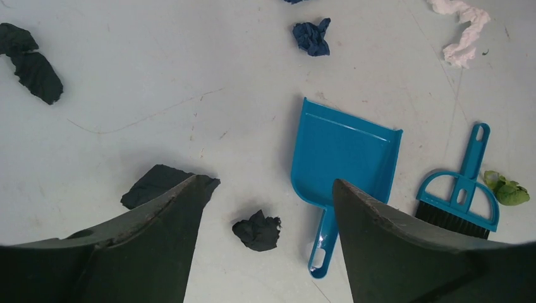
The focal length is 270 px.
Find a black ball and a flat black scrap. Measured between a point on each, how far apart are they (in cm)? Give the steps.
Black ball: at (257, 230), depth ≈ 27.2 cm
Flat black scrap: at (152, 186), depth ≈ 25.8 cm
Offset across the image ≈ 11.0 cm
Depth offset = 27.2 − 25.8 = 1.4 cm
Distance = √(offset across the image² + depth offset²) = √(11.0² + 1.4²) = 11.1 cm
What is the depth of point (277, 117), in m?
0.313
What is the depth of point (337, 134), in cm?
31.9
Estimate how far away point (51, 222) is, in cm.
27.2
